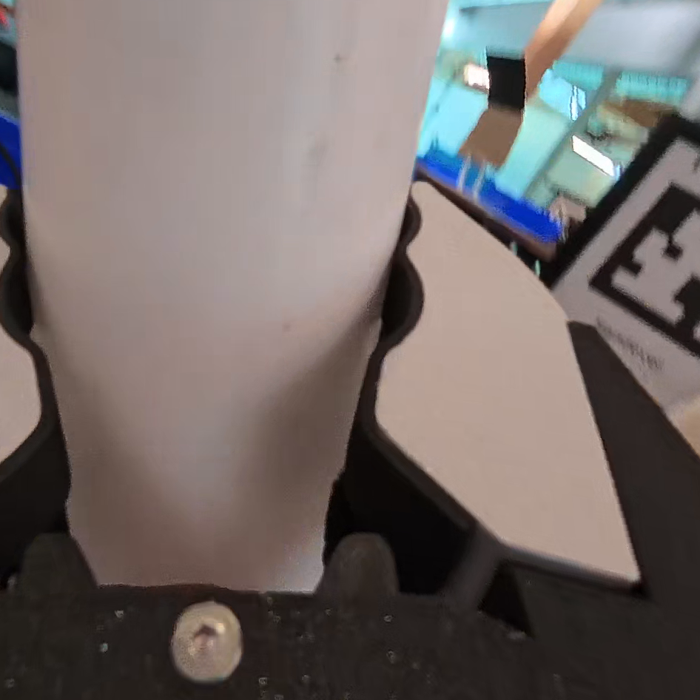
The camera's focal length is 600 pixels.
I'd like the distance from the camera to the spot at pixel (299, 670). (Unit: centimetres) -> That's 5.4 cm.
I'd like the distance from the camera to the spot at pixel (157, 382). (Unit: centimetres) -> That's 9.4 cm.
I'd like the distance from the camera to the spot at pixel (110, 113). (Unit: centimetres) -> That's 7.0 cm.
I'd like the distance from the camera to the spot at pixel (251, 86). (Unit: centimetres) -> That's 6.9 cm.
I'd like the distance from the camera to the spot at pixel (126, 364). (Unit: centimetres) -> That's 9.2 cm.
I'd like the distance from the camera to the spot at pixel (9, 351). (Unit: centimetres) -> That's 7.5 cm.
